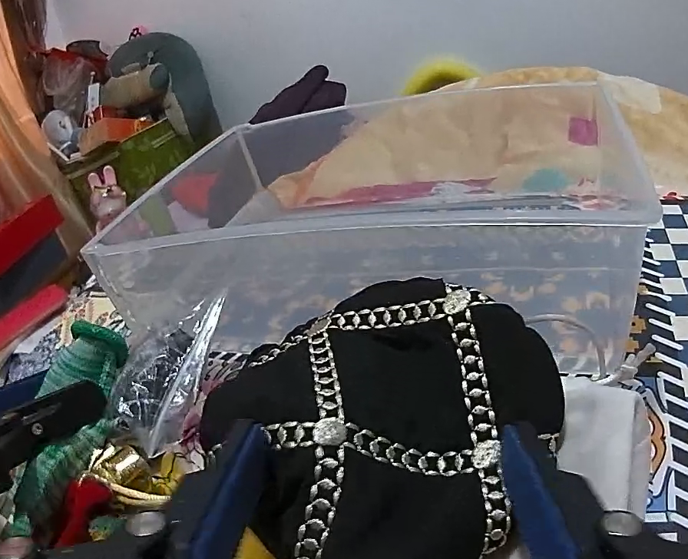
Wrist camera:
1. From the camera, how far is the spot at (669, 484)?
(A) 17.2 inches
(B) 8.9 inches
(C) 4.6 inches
C
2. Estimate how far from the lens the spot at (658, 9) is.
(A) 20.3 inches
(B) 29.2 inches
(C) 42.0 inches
C
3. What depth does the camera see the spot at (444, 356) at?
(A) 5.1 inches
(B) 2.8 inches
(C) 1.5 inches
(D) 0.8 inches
A
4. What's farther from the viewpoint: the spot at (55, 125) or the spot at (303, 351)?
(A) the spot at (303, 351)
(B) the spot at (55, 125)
B
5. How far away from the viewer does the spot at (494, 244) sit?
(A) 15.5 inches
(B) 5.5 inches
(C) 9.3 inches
B
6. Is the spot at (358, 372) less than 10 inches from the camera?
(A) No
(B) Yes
B
